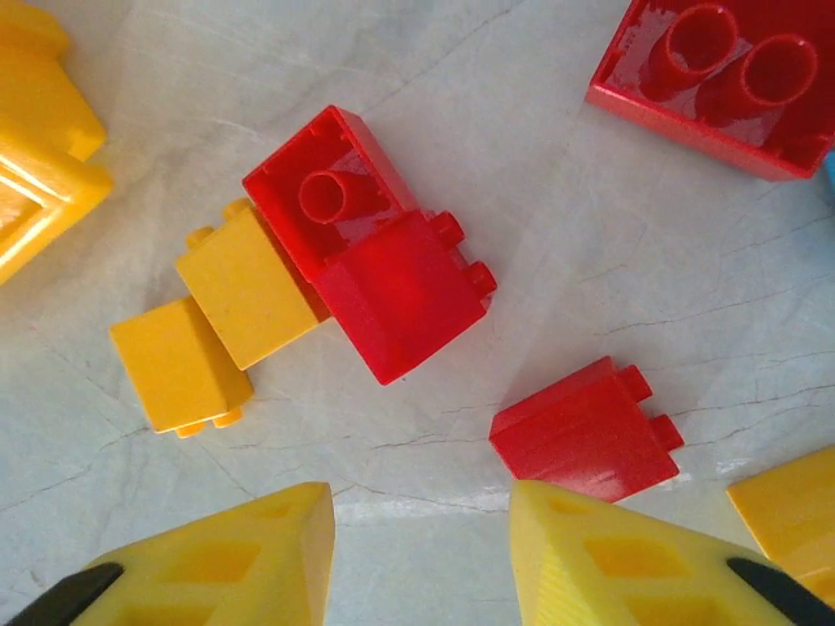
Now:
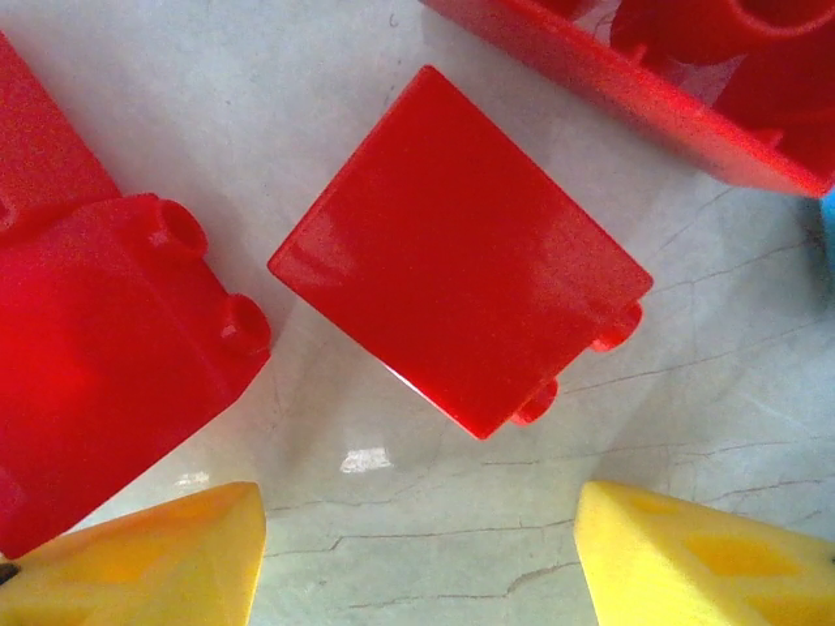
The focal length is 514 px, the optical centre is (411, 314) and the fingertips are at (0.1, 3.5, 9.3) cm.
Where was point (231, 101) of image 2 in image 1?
[477, 158]
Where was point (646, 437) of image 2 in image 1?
[737, 349]
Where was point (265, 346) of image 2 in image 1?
[493, 291]
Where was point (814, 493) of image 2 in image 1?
out of view
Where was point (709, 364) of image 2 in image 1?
[776, 297]
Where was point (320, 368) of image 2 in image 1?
[520, 308]
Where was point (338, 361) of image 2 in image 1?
[531, 303]
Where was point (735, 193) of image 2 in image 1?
[781, 188]
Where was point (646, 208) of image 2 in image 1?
[723, 201]
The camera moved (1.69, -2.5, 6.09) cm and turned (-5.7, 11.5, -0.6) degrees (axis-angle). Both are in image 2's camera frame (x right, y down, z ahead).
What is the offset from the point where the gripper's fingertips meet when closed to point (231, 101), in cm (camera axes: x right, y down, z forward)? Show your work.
Match in image 1: (477, 158)
Lens distortion: small
Without the rotation = (477, 158) rotated by (5.7, -11.5, 0.6) degrees = (376, 101)
Shift in x = 376 - 231 = 145 px
Pixels from centre = 376 - 411 = -35 px
Depth = (focal length * move right - pixels from centre * move ahead) / shift = (514 * 1.69 - (-35) * 6.09) / 145 = (868.66 - (-213.15)) / 145 = 1081.81 / 145 = 7.5 cm
Right of the camera = (x - centre x) * depth / focal length = (231 - 411) * 7.5 / 514 = -2.6 cm
Down from the camera = (y - centre y) * depth / focal length = (101 - 314) * 7.5 / 514 = -3.1 cm
Offset = (right, down, depth) - fingertips = (-2.6, -3.1, 7.5) - (0.1, 3.5, 9.3) = (-2.7, -6.6, -1.8) cm
Would the fingertips close on that exact spot? no
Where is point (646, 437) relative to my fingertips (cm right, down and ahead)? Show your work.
Match in image 1: (737, 349)
Lens distortion: small
Without the rotation = (737, 349) rotated by (5.7, -11.5, 0.6) degrees = (607, 299)
Shift in y = 299 - 437 = -138 px
Pixels from centre = 299 - 314 = -15 px
Depth = (focal length * move down - pixels from centre * move ahead) / shift = (514 * (-2.5) - (-15) * 6.09) / (-138) = (-1285 - (-91.35)) / (-138) = -1193.65 / (-138) = 8.6 cm
Right of the camera = (x - centre x) * depth / focal length = (646 - 411) * 8.6 / 514 = 3.9 cm
Down from the camera = (y - centre y) * depth / focal length = (437 - 314) * 8.6 / 514 = 2.1 cm
Offset = (right, down, depth) - fingertips = (3.9, 2.1, 8.6) - (0.1, 3.5, 9.3) = (3.8, -1.4, -0.7) cm
Would the fingertips close on that exact spot? maybe
